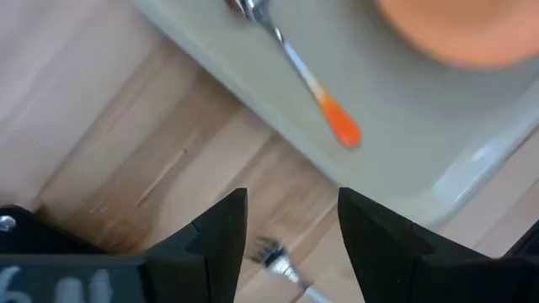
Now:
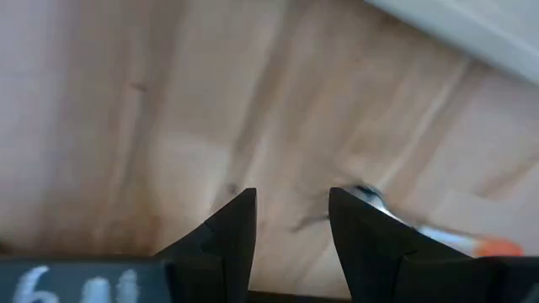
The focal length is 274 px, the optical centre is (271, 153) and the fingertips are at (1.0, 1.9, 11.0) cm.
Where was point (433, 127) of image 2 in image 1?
[323, 222]
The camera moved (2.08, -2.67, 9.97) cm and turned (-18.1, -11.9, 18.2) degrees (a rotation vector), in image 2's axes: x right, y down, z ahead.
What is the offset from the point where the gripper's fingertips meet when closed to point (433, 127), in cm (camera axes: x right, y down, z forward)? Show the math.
Match in image 1: (323, 222)
Lens distortion: small
With the camera's turn undone = (323, 222) rotated by (18.1, 11.9, -18.2) degrees = (390, 107)
Shift in x = 390 − 433 = -43 px
Pixels from centre = 390 − 271 = 119 px
Depth = (focal length × move right − pixels from centre × move ahead) / shift = (274 × 2.08 − 119 × 9.97) / (-43) = (569.92 − 1186.43) / (-43) = -616.51 / (-43) = 14.3 cm
Right of the camera = (x − centre x) × depth / focal length = (433 − 271) × 14.3 / 274 = 8.5 cm
Down from the camera = (y − centre y) × depth / focal length = (127 − 153) × 14.3 / 274 = -1.4 cm
From the fingertips = (right, down, depth) − fingertips = (8.5, -1.4, 14.3) − (1.0, 1.9, 11.0) = (7.5, -3.3, 3.3) cm
Between the fingers? no
